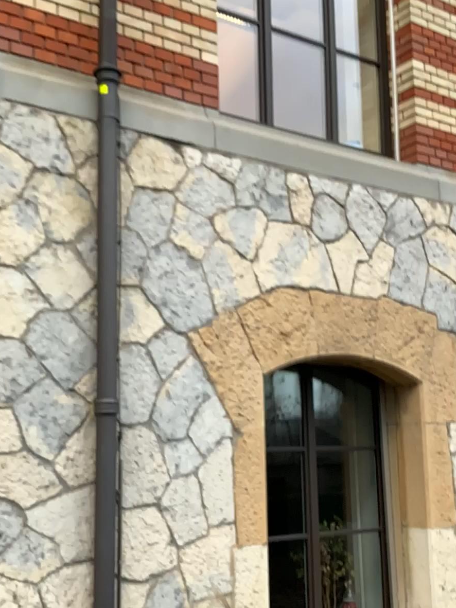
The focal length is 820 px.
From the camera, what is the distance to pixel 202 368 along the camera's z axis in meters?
4.57

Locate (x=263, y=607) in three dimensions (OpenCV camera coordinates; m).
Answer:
(0.20, 1.70, 4.57)

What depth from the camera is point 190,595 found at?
4.27 metres

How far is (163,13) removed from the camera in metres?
5.02

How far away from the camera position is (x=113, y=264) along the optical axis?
14.3ft

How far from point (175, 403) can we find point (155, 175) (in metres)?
1.27

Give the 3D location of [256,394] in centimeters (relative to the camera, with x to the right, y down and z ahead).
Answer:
(16, 52, 473)

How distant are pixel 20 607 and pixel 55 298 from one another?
1.47 m

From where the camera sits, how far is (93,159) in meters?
4.40

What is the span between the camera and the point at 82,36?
4621mm

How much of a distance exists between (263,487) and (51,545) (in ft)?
4.58

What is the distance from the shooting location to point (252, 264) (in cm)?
489

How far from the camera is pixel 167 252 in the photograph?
15.0 ft

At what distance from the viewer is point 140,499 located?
167 inches

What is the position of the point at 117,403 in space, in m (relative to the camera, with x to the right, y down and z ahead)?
(-0.57, 0.51, 4.24)
